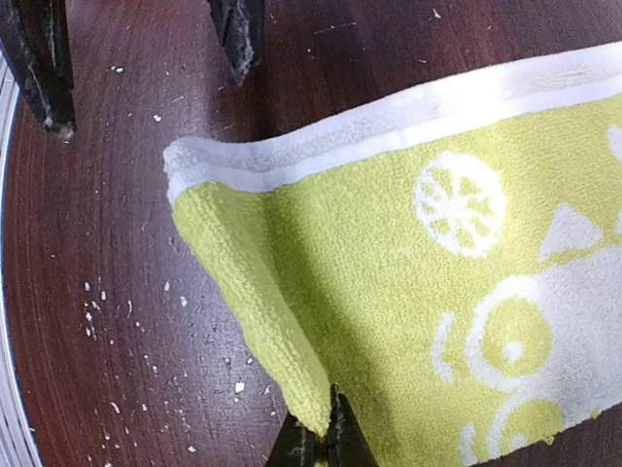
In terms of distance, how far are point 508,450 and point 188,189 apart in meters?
0.130

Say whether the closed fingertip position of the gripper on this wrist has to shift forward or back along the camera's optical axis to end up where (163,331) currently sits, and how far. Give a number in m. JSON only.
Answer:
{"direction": "forward", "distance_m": 0.031}

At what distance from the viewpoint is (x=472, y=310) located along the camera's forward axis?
0.090 metres

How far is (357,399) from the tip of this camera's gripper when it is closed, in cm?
1.2

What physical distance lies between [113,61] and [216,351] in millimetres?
165

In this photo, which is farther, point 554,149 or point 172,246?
point 172,246

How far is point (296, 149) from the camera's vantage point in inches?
4.25

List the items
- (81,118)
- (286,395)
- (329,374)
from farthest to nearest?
(81,118) > (329,374) > (286,395)

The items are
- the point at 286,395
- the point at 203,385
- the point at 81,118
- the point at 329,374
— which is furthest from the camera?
the point at 81,118

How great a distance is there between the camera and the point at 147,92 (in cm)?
13.7

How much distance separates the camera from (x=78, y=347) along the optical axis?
13.4 centimetres

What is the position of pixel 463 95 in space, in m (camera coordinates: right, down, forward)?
(0.048, -0.045, 0.095)

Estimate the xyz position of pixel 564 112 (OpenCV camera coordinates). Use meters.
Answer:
(0.086, -0.041, 0.087)

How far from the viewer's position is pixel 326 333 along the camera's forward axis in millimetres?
100

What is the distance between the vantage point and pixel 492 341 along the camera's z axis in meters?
0.088

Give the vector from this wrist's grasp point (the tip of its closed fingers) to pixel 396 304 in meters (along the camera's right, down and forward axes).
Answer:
(0.022, -0.033, 0.003)

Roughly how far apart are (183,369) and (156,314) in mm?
25

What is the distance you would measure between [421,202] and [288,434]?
0.074m

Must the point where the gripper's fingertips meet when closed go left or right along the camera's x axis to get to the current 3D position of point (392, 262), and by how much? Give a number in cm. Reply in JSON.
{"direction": "right", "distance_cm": 2.1}

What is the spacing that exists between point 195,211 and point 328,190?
0.042 m

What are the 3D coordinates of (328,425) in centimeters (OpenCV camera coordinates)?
(0.3, 4.8, 7.2)

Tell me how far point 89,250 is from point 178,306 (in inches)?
2.39

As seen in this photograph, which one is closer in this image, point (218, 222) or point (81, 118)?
point (218, 222)

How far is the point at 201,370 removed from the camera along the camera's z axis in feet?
0.390

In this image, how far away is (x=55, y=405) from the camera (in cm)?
13.6

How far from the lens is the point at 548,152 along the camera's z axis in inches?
3.45
